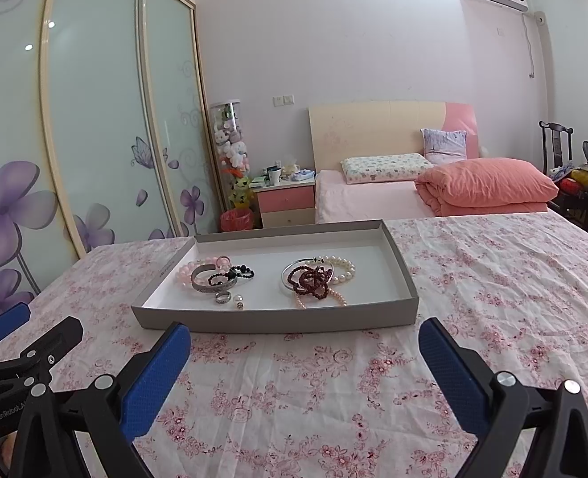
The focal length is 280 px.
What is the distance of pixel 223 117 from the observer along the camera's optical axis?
78.77 inches

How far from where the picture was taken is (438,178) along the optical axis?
3.814ft

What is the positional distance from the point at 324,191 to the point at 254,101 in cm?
106.2

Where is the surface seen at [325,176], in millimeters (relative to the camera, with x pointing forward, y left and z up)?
(2069, -241, 481)

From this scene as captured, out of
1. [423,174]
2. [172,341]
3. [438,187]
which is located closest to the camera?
[172,341]

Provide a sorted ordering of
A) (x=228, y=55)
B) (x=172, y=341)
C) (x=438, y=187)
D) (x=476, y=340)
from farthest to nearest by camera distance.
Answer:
(x=228, y=55) → (x=438, y=187) → (x=476, y=340) → (x=172, y=341)

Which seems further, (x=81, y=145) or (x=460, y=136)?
(x=460, y=136)

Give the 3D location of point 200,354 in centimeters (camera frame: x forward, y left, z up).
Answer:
(25.5, 9.8, -11.8)

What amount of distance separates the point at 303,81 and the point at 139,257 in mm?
2040

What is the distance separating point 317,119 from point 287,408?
2.176 m

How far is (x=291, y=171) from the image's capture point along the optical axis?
7.102 ft

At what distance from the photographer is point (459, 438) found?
0.428 ft

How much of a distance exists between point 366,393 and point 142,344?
0.824 ft

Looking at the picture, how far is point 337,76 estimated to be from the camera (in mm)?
1956

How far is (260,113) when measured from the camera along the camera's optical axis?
2137 mm

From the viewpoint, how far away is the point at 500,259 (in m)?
0.315

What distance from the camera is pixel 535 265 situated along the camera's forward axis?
280 mm

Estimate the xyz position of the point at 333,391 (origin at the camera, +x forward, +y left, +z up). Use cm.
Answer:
(19.9, -3.1, -12.4)

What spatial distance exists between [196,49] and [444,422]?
104.88 inches

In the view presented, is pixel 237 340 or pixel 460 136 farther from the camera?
pixel 460 136

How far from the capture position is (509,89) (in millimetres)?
1737

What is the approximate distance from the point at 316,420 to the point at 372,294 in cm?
16.6

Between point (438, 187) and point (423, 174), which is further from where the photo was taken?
point (423, 174)
